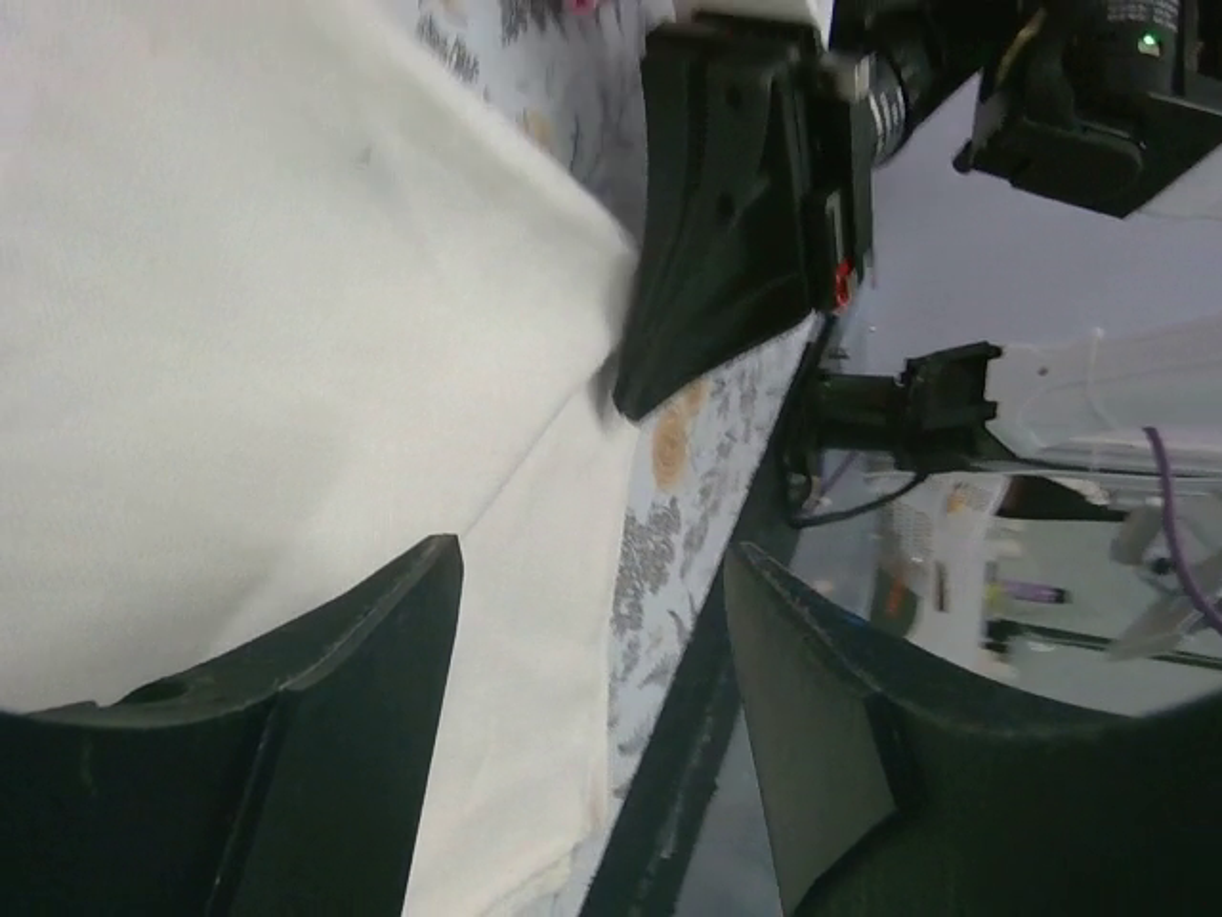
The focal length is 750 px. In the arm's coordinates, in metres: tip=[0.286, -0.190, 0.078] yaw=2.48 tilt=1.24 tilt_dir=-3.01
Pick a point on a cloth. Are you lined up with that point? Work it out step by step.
Cloth: pixel (312, 316)
Spot straight below the gripper: (336, 521)
Gap right in the picture ≈ -0.005 m
Gap up in the picture ≈ 0.048 m
Picture right, in the arm's axes = (cos(yaw), sin(yaw)) = (cos(2.48), sin(2.48)) = (-0.789, 0.614)
Picture up, in the arm's axes = (-sin(yaw), cos(yaw)) = (-0.614, -0.789)
Move = gap right · picture right + gap up · picture up = -0.005 · (-0.789, 0.614) + 0.048 · (-0.614, -0.789) = (-0.026, -0.041) m
Goal = tip + move = (0.286, -0.190) + (-0.026, -0.041) = (0.260, -0.231) m
Length of the move = √((-0.026)² + (-0.041)²) = 0.049 m
Lined up (within 0.02 m)? 0.049 ≥ 0.02, so no
